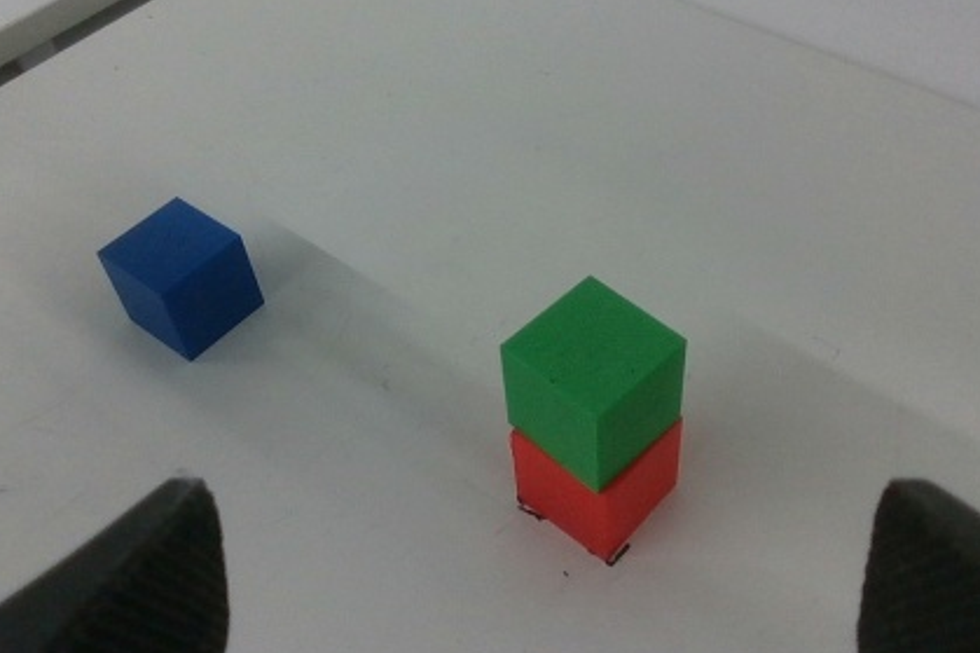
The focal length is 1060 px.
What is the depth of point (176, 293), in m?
0.510
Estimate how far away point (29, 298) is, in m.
0.579
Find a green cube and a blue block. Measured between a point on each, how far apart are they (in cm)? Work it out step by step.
Green cube: pixel (592, 359), depth: about 38.7 cm
Blue block: pixel (176, 265), depth: about 51.4 cm
Difference across the image: about 19.3 cm
Depth difference = 51.4 - 38.7 = 12.7 cm
Total distance = sqrt(difference across the image^2 + depth difference^2) = sqrt(19.3^2 + 12.7^2) = 23.1 cm
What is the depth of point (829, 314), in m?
0.526
